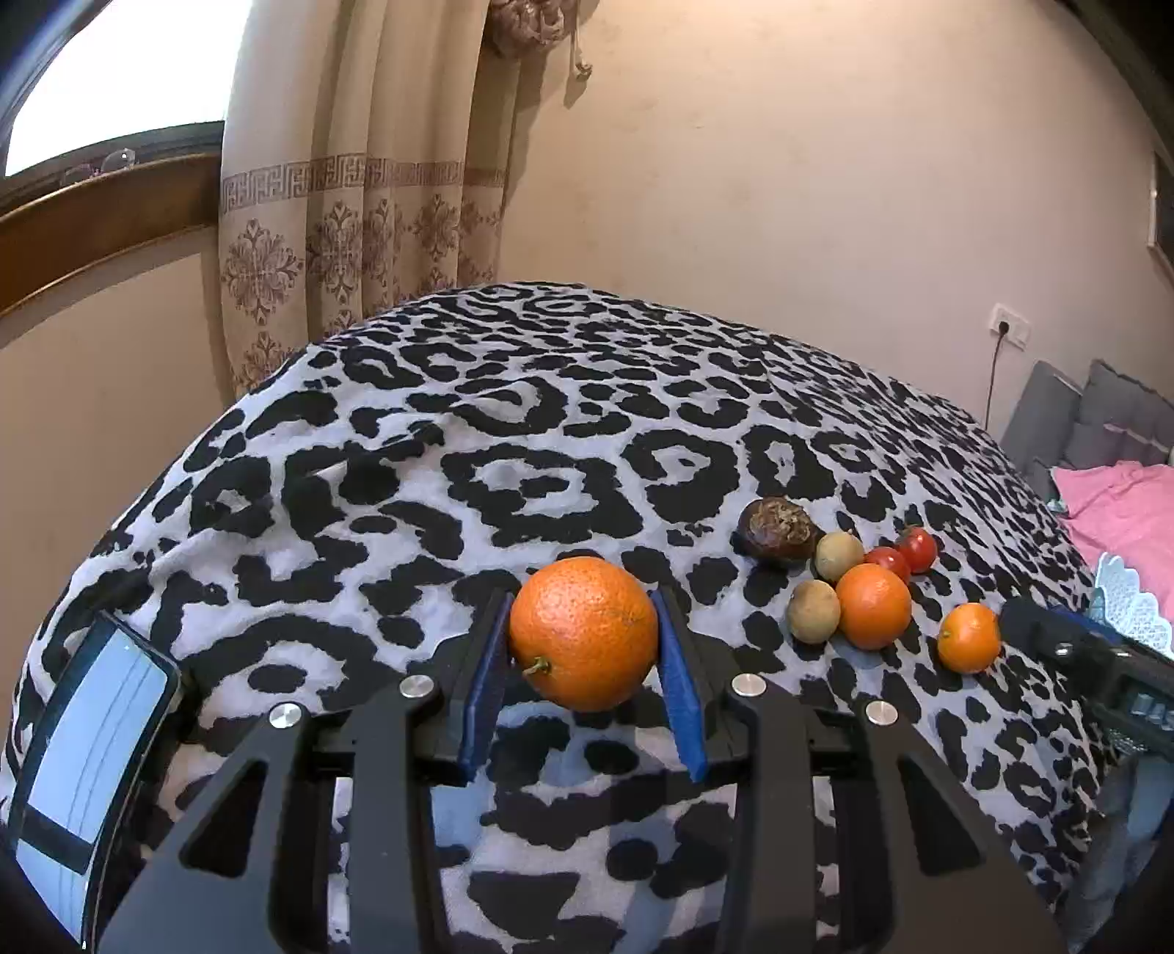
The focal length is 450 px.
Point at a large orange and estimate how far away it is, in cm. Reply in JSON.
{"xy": [580, 617], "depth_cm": 9.6}
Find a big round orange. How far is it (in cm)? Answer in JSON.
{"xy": [874, 597], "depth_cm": 15.5}
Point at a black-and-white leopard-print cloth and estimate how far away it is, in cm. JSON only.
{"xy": [462, 442], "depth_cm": 23.2}
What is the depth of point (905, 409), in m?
0.416
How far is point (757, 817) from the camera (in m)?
0.047
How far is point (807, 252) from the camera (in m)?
0.949
